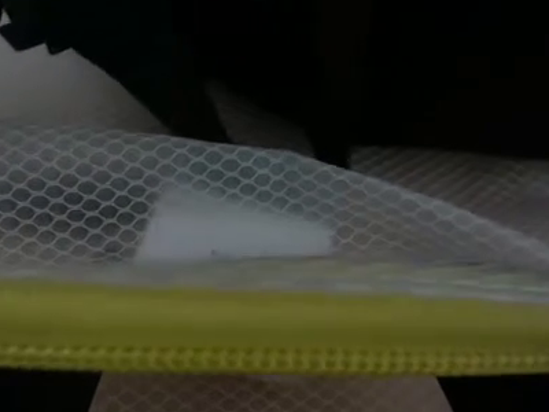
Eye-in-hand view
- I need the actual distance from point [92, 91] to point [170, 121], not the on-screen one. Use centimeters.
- Approx. 6.1 cm
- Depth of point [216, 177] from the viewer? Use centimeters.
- Approx. 11.0 cm
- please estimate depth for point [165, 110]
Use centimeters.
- Approx. 10.4 cm
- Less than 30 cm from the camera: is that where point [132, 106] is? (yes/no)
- Yes
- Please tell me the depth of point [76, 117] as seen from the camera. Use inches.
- Approx. 5.6 in
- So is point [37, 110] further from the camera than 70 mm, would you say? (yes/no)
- Yes
